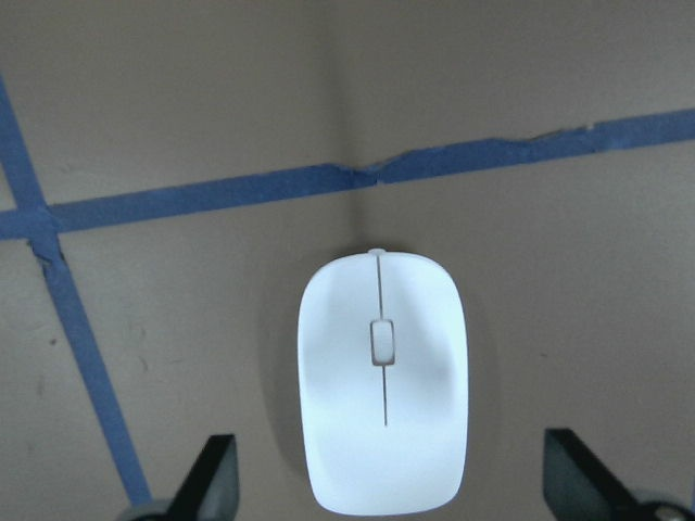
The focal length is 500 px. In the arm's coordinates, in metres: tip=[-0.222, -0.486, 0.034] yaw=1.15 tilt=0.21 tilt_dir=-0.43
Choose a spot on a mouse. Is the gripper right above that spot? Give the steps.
Mouse: at (382, 347)
Spot straight below the gripper: (383, 404)
Offset right in the picture ≈ 0.000 m
Offset up in the picture ≈ 0.023 m
Picture right, in the arm's axes = (cos(yaw), sin(yaw)) = (cos(1.15), sin(1.15)) = (0.408, 0.913)
Picture up, in the arm's axes = (-sin(yaw), cos(yaw)) = (-0.913, 0.408)
Move = offset right × picture right + offset up × picture up = 0.000 × (0.408, 0.913) + 0.023 × (-0.913, 0.408) = (-0.021, 0.009) m
New position = tip + move = (-0.222, -0.486) + (-0.021, 0.009) = (-0.243, -0.477) m
Length of the move = √((-0.021)² + 0.009²) = 0.023 m
Lined up (within 0.02 m)? 0.023 ≥ 0.02, so no
